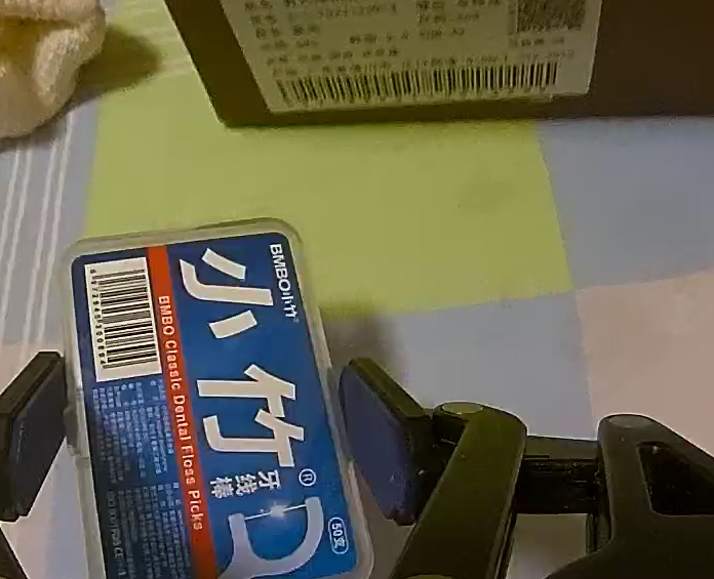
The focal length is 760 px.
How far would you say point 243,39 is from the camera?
20.5 cm

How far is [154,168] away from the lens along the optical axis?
0.808 feet

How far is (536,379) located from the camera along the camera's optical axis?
208 mm

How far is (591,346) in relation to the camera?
21.0 cm

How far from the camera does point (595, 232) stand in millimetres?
224

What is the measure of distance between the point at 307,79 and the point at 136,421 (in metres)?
0.128

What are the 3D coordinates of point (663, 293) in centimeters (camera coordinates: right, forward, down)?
(9.0, 21.4, 0.3)

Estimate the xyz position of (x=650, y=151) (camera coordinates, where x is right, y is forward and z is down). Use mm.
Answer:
(95, 232, -41)

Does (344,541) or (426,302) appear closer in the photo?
(344,541)

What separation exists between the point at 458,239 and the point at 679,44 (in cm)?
8.8

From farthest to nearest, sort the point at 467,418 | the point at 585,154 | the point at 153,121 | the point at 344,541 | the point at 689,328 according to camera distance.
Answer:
1. the point at 153,121
2. the point at 585,154
3. the point at 689,328
4. the point at 344,541
5. the point at 467,418

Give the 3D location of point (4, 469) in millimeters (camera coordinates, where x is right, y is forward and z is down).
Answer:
(-47, 96, 26)

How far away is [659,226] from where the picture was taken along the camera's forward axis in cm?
22.2

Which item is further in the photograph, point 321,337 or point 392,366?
point 392,366

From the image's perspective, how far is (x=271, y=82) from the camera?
22.4 cm

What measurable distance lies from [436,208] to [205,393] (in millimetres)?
118

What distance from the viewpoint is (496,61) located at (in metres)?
0.213

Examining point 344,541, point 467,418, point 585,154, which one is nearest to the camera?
point 467,418

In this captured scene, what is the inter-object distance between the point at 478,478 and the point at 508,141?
17.0 centimetres

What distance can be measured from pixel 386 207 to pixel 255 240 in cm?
9.1

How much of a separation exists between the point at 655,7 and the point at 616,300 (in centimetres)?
8.2

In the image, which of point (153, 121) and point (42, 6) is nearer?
point (42, 6)

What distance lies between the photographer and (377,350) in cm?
21.6
